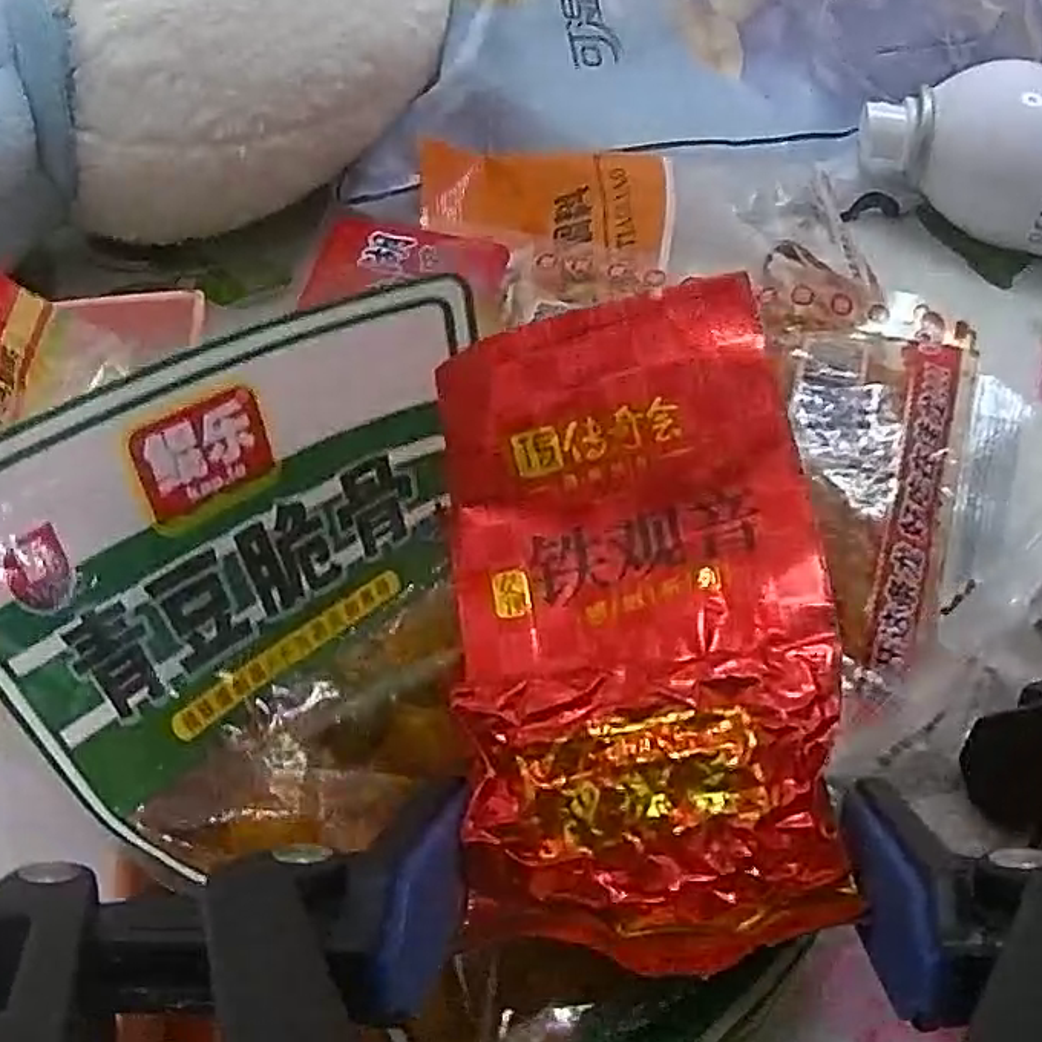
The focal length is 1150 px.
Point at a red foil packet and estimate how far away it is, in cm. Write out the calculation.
Position in the image: (644, 601)
Edges: (455, 636), (839, 620)
Size in the image = sqrt((839 - 455)**2 + (636 - 620)**2) = 384 px
Real size ~ 5.1 cm
Depth = focal length * real size / size in the image = 1150 * 5.1 / 384 = 15.3 cm
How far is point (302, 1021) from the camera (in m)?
0.07
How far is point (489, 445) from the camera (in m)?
0.16
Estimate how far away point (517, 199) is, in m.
0.28
